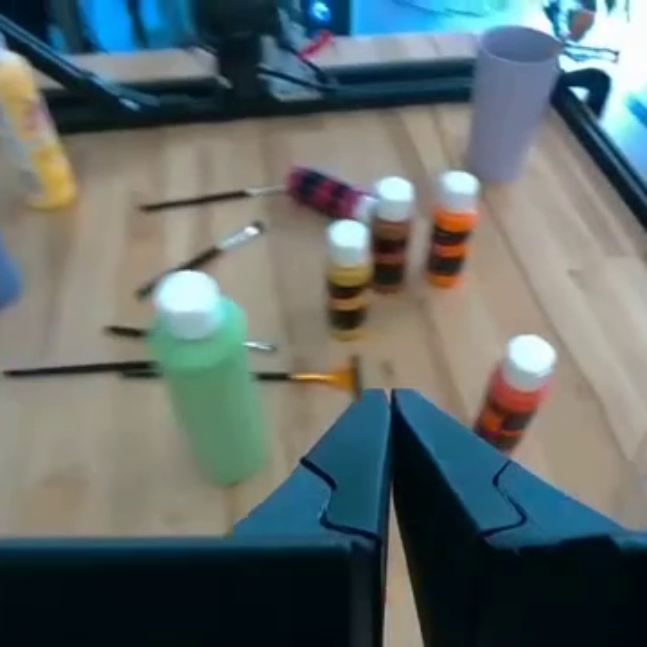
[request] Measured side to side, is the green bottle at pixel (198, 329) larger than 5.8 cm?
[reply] no
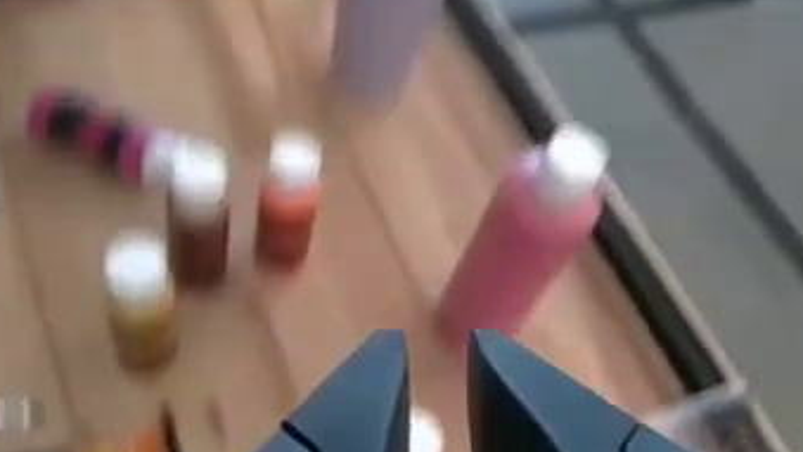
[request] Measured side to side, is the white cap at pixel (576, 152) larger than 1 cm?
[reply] yes
